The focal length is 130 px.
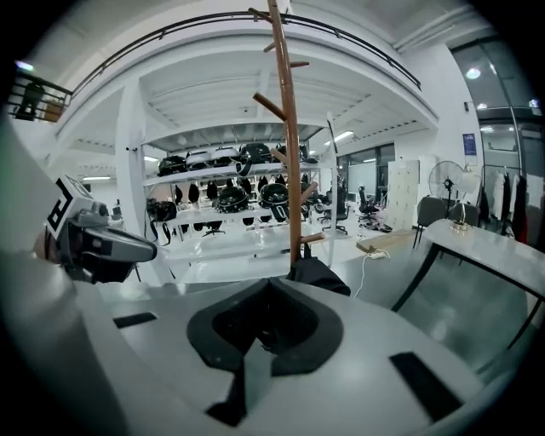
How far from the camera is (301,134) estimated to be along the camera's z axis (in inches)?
55.28

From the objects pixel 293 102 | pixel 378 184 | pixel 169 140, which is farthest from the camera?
pixel 378 184

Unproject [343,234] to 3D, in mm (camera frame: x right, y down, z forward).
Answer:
(1737, 433, 2944)

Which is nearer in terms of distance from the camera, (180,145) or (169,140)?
(169,140)

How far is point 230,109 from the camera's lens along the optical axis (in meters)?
2.15

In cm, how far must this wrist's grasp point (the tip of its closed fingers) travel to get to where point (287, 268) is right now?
167.2

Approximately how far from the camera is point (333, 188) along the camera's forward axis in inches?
50.15

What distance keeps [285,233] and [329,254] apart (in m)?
0.61

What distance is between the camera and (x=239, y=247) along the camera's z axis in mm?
1363

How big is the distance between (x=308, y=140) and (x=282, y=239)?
1.46 metres

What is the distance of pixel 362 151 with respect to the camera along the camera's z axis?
169.53 inches

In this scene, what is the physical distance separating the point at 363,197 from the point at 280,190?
3.60m

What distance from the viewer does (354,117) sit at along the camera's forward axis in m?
2.21

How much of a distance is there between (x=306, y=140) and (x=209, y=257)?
1.95 m

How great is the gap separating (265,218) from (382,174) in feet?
15.17

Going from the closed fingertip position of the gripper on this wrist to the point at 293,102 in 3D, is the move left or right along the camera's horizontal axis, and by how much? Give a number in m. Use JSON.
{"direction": "right", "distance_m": 0.056}

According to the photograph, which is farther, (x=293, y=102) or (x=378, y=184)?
(x=378, y=184)

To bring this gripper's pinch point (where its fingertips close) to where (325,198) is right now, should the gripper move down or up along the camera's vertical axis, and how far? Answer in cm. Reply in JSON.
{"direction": "up", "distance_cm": 24.1}

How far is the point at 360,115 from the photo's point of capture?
2.27 metres

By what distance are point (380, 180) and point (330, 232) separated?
4257 millimetres

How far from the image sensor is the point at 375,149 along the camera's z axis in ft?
12.09

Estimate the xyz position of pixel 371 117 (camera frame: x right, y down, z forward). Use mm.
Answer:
(2471, -2500, 2272)

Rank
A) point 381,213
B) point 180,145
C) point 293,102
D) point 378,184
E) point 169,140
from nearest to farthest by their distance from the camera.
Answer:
point 293,102 < point 169,140 < point 180,145 < point 381,213 < point 378,184

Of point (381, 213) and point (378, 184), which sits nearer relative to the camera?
point (381, 213)

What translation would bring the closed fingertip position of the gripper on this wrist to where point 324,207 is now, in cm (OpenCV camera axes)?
(51.6, -15.0, 111.5)

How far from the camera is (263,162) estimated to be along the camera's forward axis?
1.15 m

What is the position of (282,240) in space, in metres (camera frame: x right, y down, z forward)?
(0.100, 0.266, 1.437)
